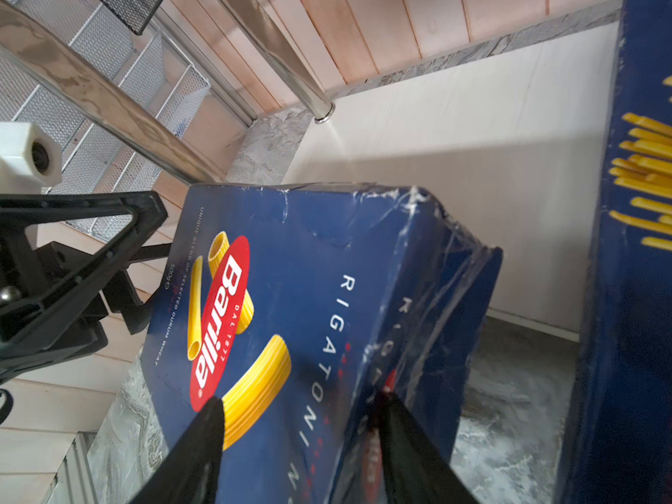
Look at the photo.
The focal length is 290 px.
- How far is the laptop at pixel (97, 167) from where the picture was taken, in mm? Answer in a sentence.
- I don't see any laptop in this image.
